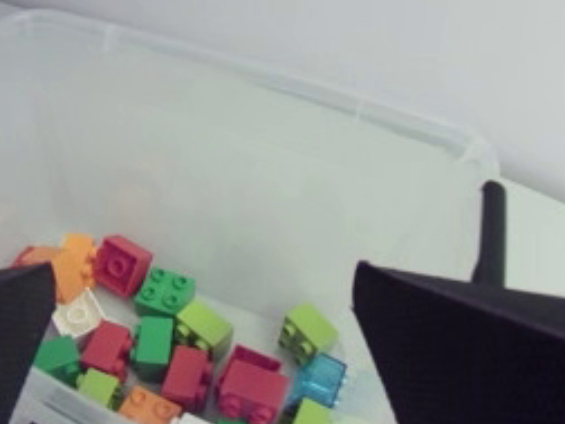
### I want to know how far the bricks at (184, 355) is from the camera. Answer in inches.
I'd estimate 11.3in.

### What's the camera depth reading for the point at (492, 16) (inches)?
Somewhere near 16.1in.

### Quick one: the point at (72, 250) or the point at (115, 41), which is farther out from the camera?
It's the point at (72, 250).

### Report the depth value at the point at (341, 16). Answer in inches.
It's about 18.5in away.

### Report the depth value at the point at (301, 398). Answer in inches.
Close to 11.2in.

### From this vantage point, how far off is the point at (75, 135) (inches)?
The depth is 12.3in.

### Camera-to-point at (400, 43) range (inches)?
Around 18.3in.

